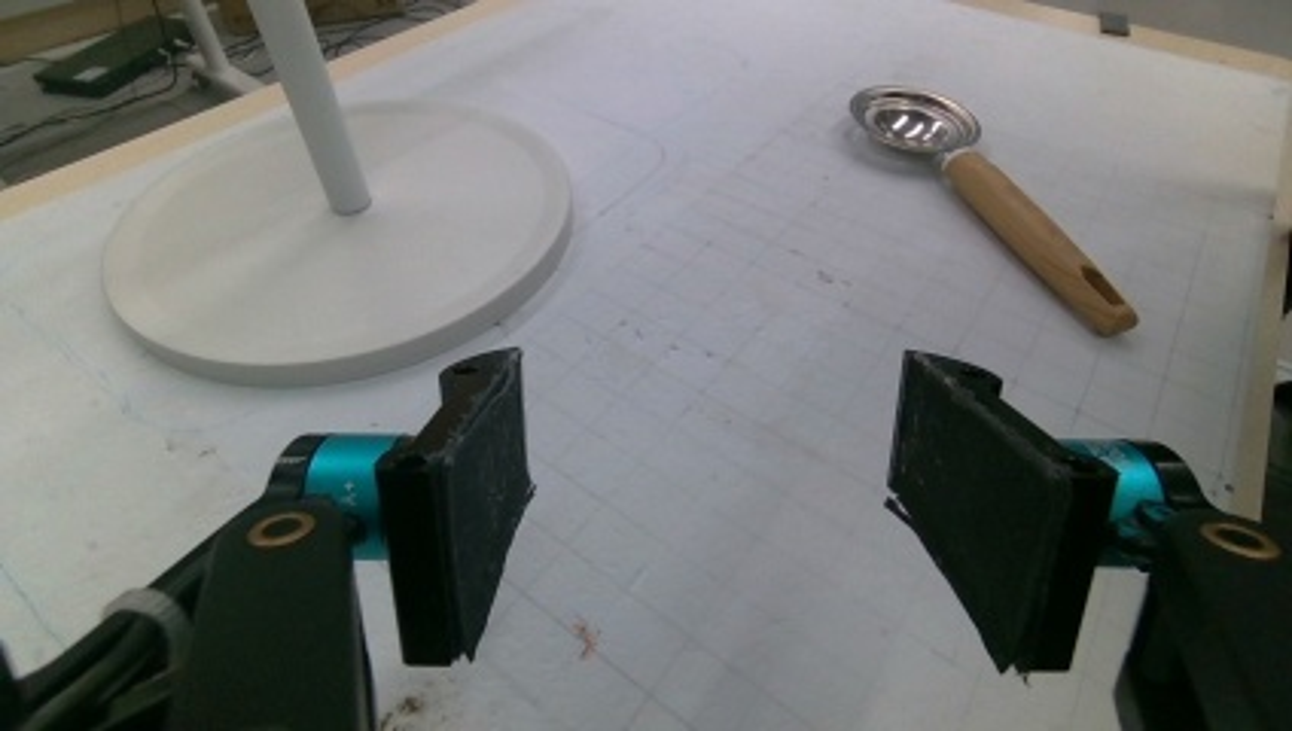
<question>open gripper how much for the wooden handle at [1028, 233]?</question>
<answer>0.02m</answer>
